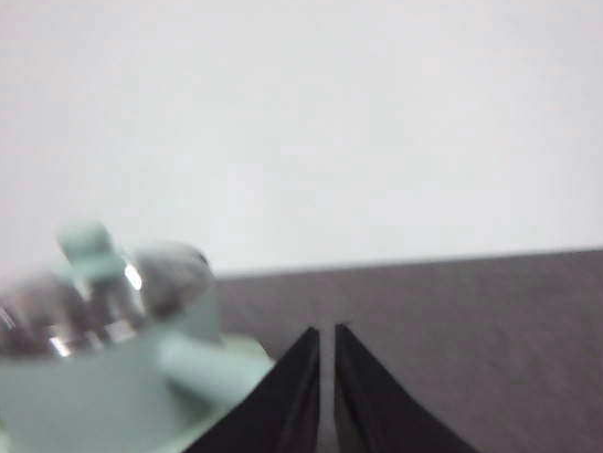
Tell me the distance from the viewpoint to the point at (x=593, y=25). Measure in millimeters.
615 millimeters.
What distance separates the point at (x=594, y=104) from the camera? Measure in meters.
0.642 meters.
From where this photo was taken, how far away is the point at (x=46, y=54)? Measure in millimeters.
703 millimeters.
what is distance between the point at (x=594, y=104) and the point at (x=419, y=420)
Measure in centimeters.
70.0 centimeters.
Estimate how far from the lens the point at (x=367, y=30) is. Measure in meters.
0.651 meters.
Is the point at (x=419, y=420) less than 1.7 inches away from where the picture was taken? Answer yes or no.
No.
